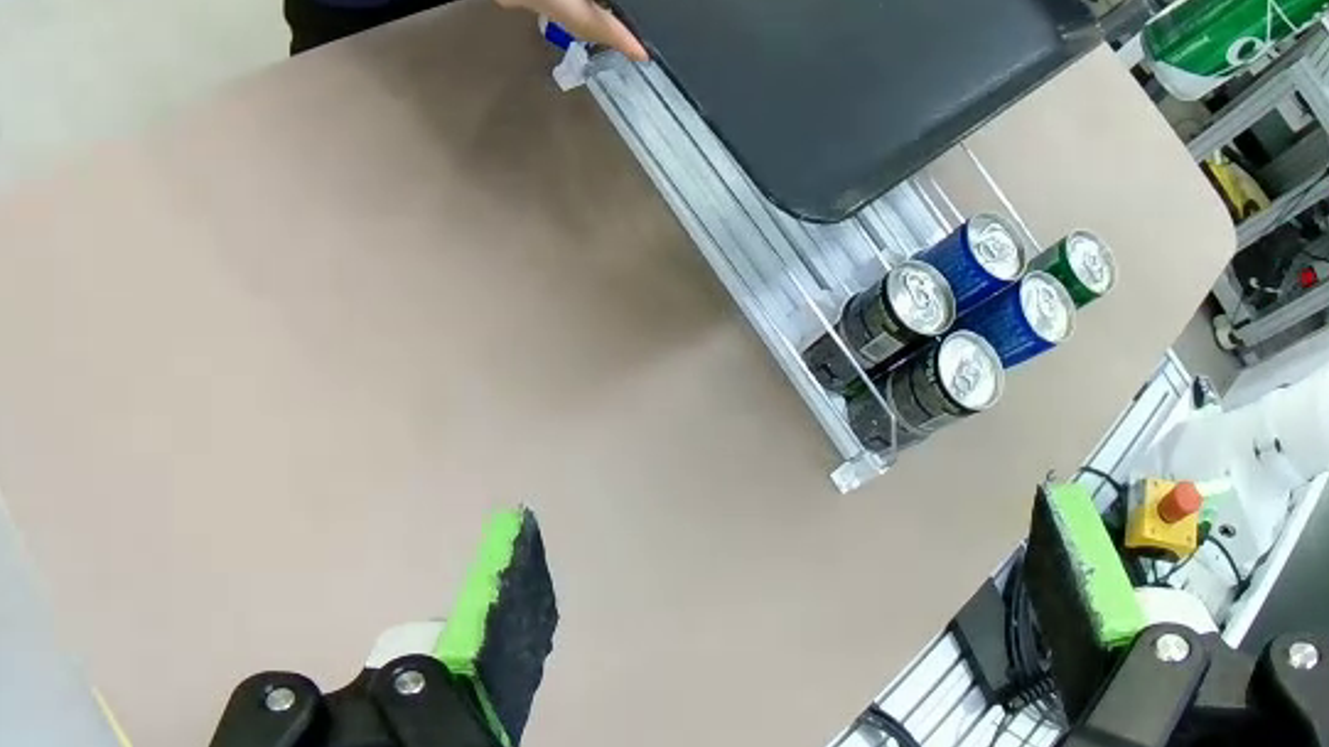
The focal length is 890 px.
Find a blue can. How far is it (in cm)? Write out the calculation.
Pixel: (1025, 320)
Endpoints: (1002, 293), (1040, 350)
Apparent size = sqrt((1040 - 1002)^2 + (350 - 293)^2) = 69 px
Real size: about 4.6 cm
Distance from the camera = focal length * real size / apparent size = 890 * 4.6 / 69 = 59.3 cm
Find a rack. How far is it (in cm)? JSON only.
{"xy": [789, 271], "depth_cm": 66.3}
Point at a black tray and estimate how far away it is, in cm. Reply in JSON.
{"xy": [838, 18], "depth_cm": 55.3}
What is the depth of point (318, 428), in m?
0.485
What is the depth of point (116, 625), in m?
0.386
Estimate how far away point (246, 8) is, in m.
1.547
